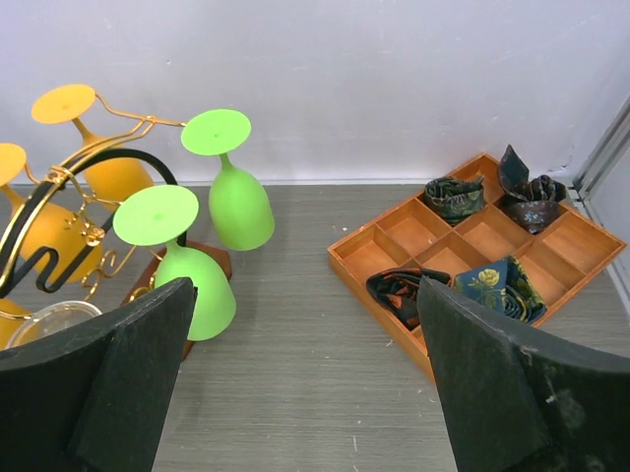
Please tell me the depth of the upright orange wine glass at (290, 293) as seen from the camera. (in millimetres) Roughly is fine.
no upright orange wine glass visible
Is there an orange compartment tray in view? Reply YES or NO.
YES
